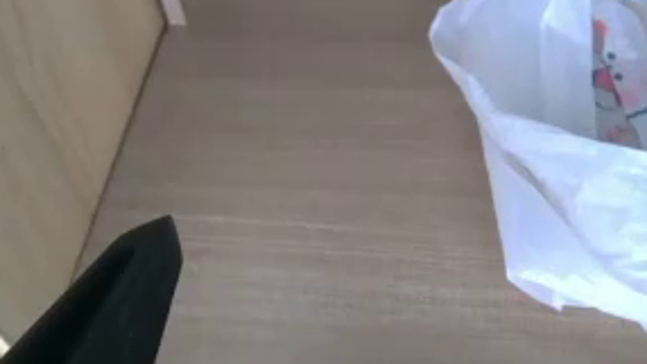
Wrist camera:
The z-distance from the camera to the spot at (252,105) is 23in.
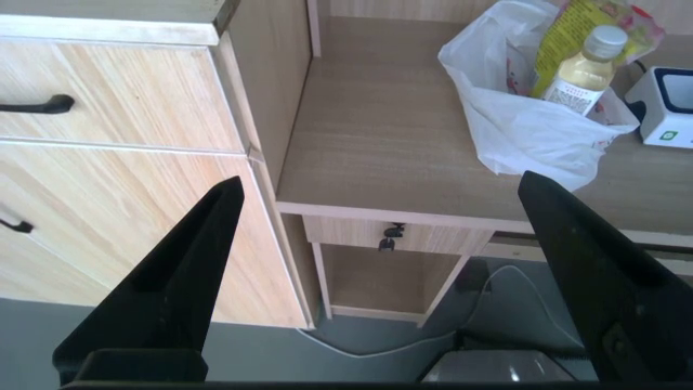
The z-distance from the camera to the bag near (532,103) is 18in.
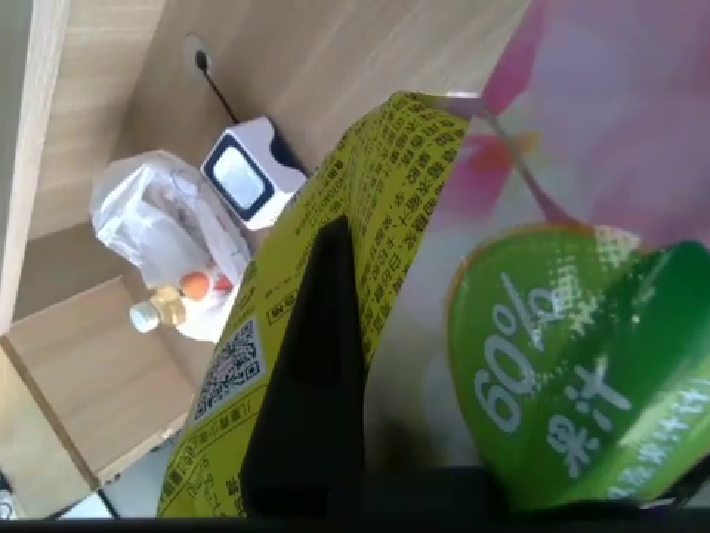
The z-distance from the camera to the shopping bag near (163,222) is 30in.
